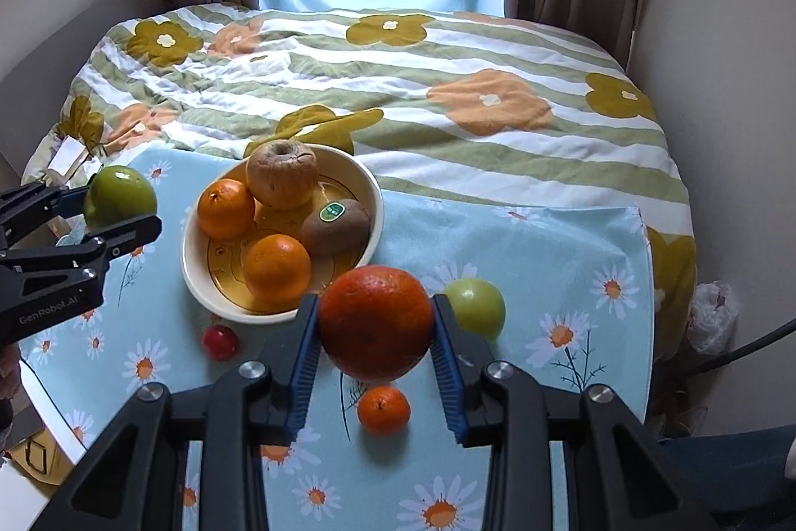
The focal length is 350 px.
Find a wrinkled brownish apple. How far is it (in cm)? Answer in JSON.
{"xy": [282, 172], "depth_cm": 30.0}
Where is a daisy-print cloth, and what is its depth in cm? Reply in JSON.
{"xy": [541, 251], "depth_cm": 29.6}
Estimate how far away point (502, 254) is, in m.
0.300
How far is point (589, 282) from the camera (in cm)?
27.0
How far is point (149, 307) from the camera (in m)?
0.300
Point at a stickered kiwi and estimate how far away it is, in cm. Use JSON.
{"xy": [335, 226], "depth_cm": 28.6}
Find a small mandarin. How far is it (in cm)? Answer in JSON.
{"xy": [384, 410], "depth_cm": 20.6}
